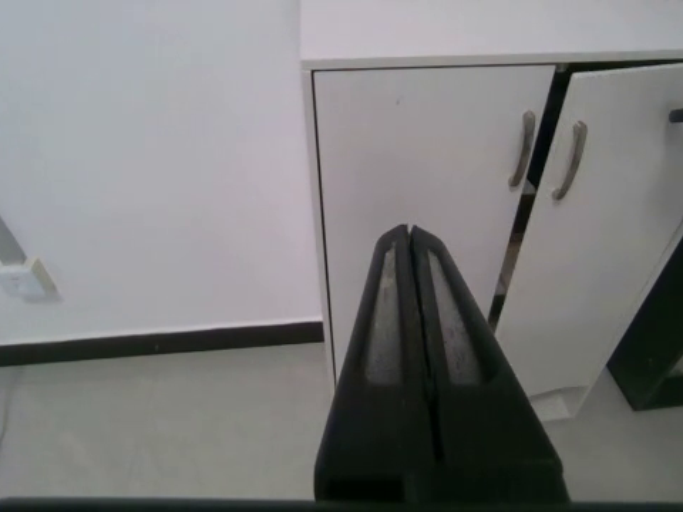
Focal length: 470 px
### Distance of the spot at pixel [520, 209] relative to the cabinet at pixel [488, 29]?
Looks like 21.0 centimetres.

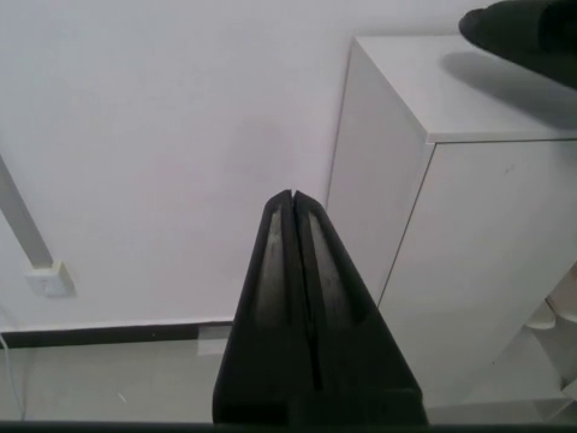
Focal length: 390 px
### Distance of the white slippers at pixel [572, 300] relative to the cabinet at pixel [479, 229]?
Looks like 46.2 centimetres.

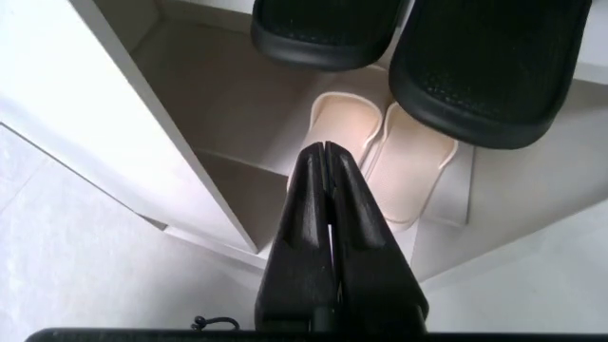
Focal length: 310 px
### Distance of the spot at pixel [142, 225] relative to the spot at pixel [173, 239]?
Looks like 10.1 centimetres.

